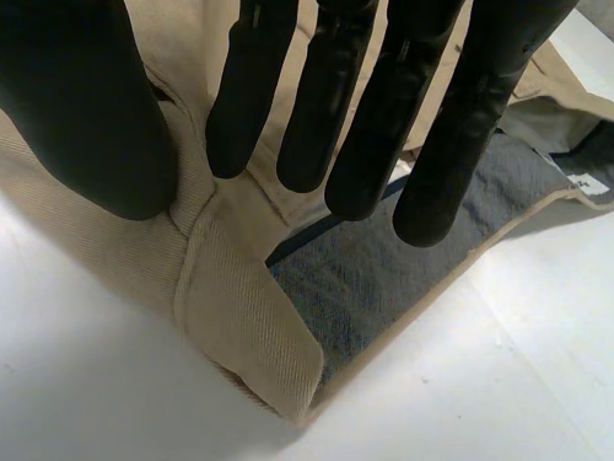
Input: Estimate how far from the lens the spot at <520, 342> is. I need it in centimeters. Roughly is fine. Leave out the unit.
Output: 20
Input: How far is the spot at <95, 360> away from the spot at <501, 449>? I need it in centimeters. Roughly is fine. Leave out the unit.
Output: 13
Input: How far is the spot at <95, 360> from me, looking through this camera? I need it in centimeters. Roughly is fine. Leave out the unit.
Output: 12
Input: Judging from the image, how far is the spot at <520, 342> from the spot at <74, 291>? I need it in centimeters. Roughly is fine. Leave out the unit.
Output: 17
Input: Does the spot at <588, 253> lie farther from the camera than the spot at <565, 41>? (yes/no)
Output: no
